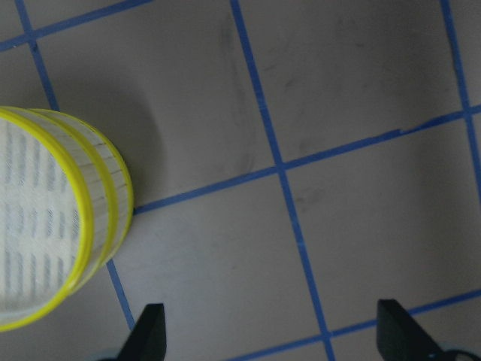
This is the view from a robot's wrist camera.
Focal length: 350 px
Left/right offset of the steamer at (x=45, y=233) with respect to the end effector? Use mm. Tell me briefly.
Looks like 208 millimeters left.

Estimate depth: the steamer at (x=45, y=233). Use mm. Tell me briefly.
The depth is 344 millimeters.

